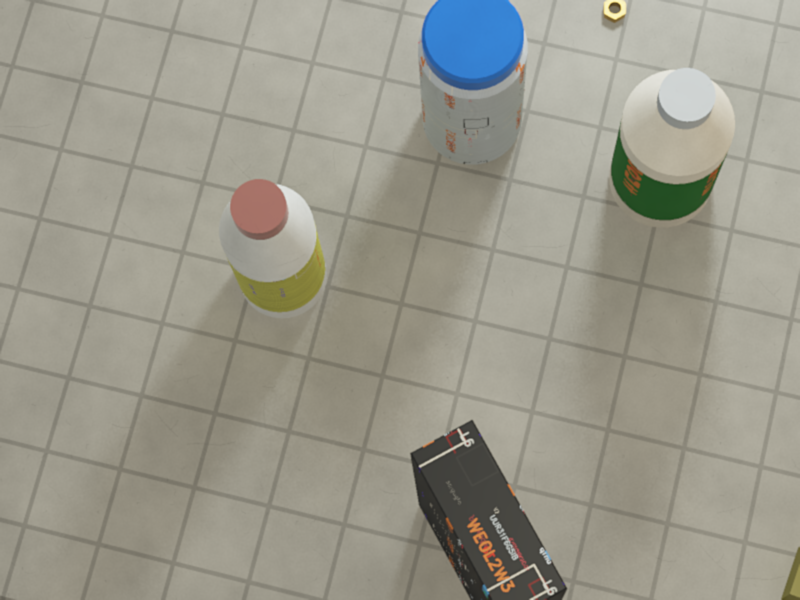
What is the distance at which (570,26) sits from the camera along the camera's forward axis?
1.18 m

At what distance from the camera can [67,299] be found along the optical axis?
3.772 ft

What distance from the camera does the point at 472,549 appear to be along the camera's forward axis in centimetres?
92.6

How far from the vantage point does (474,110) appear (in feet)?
3.49

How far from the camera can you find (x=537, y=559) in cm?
92.3

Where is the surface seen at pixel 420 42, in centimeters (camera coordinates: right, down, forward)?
(1.1, -14.1, 105.4)

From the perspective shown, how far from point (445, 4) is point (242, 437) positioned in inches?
11.07

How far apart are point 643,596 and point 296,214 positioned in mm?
296

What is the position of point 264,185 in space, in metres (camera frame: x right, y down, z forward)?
(-0.072, -0.061, 1.014)

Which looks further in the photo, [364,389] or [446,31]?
[364,389]

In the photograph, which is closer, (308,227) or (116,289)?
(308,227)

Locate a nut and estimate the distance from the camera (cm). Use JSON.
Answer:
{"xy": [614, 16], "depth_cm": 117.6}

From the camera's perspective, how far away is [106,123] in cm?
117.7

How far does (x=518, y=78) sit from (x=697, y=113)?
0.10m

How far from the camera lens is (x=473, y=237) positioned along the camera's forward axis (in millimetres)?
1151

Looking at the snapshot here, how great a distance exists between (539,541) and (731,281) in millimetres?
280

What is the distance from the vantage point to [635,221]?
3.773 ft

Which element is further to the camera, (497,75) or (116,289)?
(116,289)
